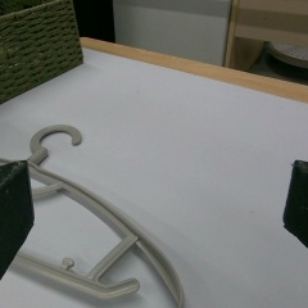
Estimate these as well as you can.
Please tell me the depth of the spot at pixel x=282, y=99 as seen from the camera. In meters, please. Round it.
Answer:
0.41
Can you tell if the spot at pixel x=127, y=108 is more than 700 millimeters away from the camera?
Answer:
No.
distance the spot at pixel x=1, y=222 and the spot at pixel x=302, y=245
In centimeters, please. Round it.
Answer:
24
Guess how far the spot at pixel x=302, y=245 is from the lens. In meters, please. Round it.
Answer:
0.24
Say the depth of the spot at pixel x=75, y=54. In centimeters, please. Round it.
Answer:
52
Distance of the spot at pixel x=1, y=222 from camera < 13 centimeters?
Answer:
Yes.
